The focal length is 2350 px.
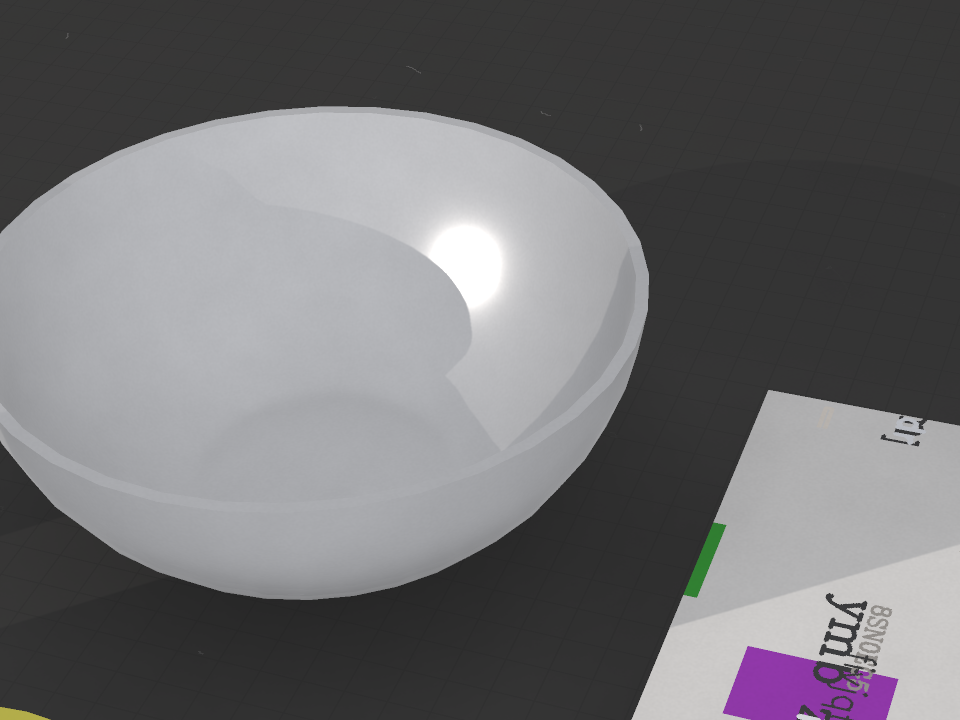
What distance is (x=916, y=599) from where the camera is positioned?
1.628 feet

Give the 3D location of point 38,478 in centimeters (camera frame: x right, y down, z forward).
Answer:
(-9.5, 2.5, 50.6)

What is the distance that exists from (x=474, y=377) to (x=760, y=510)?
101 millimetres

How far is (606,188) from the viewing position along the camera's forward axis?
0.676 m

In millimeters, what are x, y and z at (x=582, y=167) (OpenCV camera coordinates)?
(30, -56, 685)

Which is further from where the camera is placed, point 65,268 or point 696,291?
point 696,291

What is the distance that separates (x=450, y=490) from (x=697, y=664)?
0.062 meters

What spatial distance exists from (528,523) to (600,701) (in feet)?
0.200

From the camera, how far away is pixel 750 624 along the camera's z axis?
0.492m

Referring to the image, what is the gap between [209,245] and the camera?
605mm

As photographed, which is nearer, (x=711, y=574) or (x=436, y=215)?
(x=711, y=574)

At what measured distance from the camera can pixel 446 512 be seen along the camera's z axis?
1.607 feet

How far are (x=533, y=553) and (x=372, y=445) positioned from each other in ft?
0.176

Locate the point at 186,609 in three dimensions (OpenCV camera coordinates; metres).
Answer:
(-0.068, 0.058, 0.543)

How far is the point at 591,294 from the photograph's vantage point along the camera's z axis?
1.868 feet

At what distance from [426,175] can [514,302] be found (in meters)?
0.041

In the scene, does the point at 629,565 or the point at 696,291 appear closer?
the point at 629,565

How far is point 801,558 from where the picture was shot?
0.508 meters

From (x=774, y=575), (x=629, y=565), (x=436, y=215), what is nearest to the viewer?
(x=774, y=575)

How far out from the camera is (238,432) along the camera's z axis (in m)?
0.587

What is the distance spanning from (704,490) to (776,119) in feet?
0.563

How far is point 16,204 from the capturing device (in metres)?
0.680

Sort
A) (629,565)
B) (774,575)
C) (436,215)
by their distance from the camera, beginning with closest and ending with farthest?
1. (774,575)
2. (629,565)
3. (436,215)
